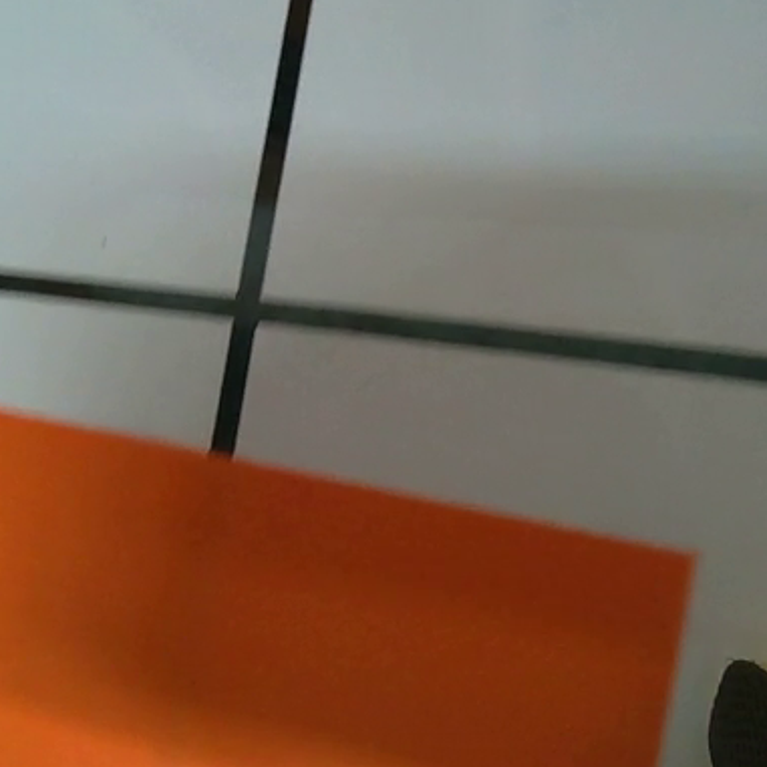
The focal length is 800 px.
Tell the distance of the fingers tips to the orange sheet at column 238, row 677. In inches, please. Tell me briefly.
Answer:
It measures 1.0 inches.
